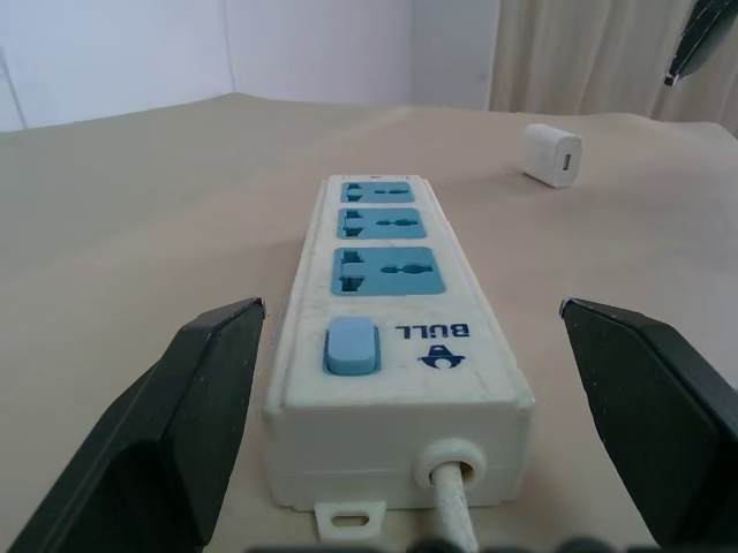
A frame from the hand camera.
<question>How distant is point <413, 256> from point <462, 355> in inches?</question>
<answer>2.1</answer>
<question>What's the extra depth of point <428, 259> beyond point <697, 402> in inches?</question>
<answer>3.1</answer>
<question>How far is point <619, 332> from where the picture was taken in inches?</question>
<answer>3.2</answer>
